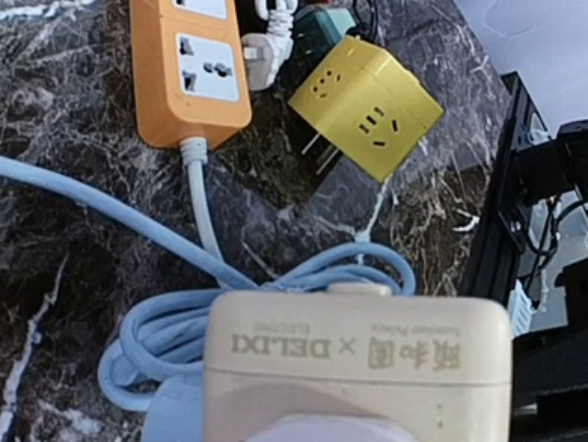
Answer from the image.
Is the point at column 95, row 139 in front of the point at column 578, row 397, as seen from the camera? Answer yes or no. no
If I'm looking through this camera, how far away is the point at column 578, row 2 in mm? 588 millimetres
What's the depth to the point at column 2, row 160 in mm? 187 millimetres
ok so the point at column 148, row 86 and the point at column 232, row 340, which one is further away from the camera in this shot the point at column 148, row 86
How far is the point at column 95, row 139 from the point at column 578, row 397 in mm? 223 millimetres
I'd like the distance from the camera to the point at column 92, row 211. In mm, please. 218 millimetres
